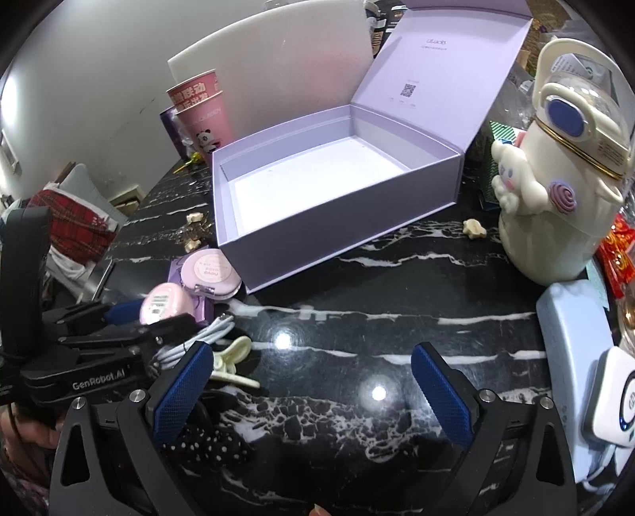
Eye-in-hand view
depth to point 360,473 (mm): 106
the lilac box at 278,230 camera depth (mm): 172
proximity winner the cream hair clip at 234,357 vs point 284,431: point 284,431
